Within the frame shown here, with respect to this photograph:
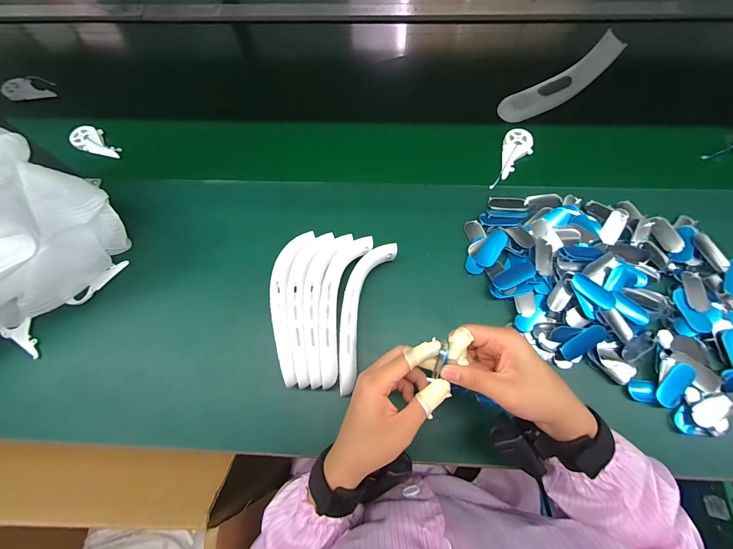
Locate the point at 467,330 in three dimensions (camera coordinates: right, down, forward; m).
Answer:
(0.092, 0.051, 0.291)

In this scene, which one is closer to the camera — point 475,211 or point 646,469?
point 646,469

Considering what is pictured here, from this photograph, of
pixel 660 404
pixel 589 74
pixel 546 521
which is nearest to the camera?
pixel 546 521

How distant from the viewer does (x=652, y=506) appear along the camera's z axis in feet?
0.90

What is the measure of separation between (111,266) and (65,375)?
0.16 metres

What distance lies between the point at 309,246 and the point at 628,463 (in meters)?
0.40

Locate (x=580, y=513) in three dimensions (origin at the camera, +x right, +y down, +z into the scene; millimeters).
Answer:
(202, 226, 303)

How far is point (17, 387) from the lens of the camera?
0.44 metres

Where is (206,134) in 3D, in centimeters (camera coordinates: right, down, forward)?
(-29.0, -25.3, 58.1)

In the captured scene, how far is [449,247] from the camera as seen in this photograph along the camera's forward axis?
0.47 metres

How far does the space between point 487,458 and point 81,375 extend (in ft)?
1.76

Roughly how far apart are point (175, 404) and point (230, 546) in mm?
181

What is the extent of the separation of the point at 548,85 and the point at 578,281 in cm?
35.6

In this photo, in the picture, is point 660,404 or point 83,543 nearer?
point 660,404

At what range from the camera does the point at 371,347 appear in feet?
1.42

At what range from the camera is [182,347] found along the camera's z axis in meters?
0.44

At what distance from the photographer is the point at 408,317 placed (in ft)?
1.47

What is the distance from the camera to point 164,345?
0.43 meters

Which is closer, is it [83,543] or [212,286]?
[212,286]

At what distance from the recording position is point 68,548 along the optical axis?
1.893ft

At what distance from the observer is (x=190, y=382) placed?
0.43 meters

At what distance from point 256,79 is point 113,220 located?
1.08 m

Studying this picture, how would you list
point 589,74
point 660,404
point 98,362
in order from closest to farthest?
point 660,404
point 98,362
point 589,74
